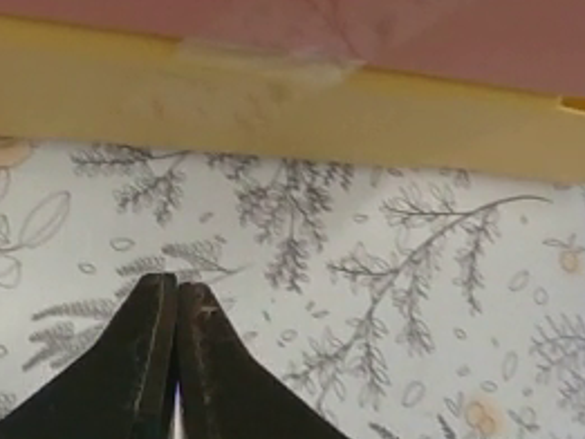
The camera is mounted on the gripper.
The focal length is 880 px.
(1) How far away does point (84, 39) sit from the point where this was shot (mm)? Roughly is fine.
Solution: 175 millimeters
(2) How far away does point (348, 142) sit from the point where this was shot (mm)? Roughly is fine.
Solution: 263 millimeters
(3) How far away does point (119, 70) sit from the point where this was shot (mm)? Roughly is fine.
Solution: 190 millimeters
(4) How far away does point (370, 216) sit from the point where this was shot (mm)? Roughly is fine.
Solution: 304 millimeters
(5) How far away does point (483, 435) sit from the point where this was shot (mm)? Roughly is fine.
Solution: 310 millimeters
(6) How far away does point (261, 372) sit from the point where this was shot (mm)? Roughly is fine.
Solution: 102 millimeters
